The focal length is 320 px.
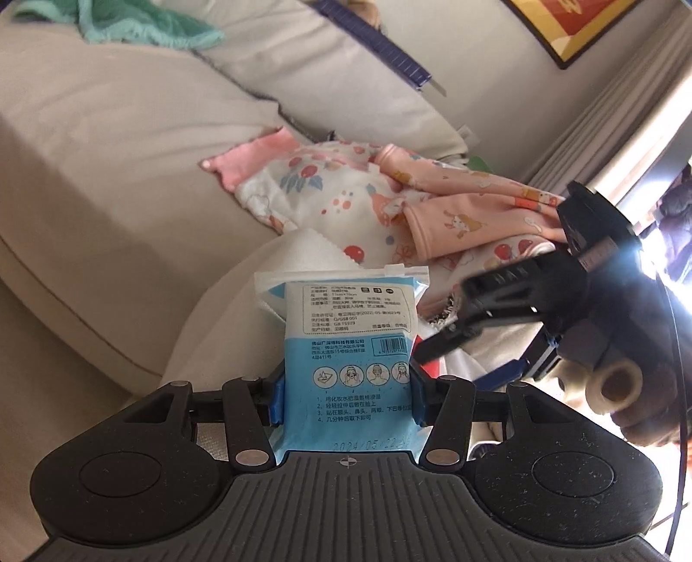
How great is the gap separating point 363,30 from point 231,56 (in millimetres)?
341

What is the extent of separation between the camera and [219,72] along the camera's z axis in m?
0.619

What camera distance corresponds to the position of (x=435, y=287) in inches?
13.85

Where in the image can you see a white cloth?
(242,320)

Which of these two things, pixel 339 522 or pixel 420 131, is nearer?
pixel 339 522

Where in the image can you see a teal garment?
[129,26]

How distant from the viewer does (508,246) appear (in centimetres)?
33.8

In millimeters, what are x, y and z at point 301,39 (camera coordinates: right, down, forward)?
(-112, -612, 627)

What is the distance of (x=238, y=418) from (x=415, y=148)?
82.5cm

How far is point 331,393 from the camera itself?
10.9cm

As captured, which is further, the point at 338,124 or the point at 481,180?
the point at 338,124

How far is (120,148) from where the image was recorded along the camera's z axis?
277 millimetres

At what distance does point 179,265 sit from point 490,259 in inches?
12.79

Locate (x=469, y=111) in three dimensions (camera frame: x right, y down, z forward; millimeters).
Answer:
(415, -587, 920)

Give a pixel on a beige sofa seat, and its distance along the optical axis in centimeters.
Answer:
(108, 172), 25.5 centimeters

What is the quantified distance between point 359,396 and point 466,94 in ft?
3.626

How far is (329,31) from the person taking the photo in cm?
62.3

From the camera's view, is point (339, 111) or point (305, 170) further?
point (339, 111)

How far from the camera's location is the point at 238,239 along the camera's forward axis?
331mm

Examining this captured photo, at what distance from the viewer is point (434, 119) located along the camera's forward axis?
0.743 metres
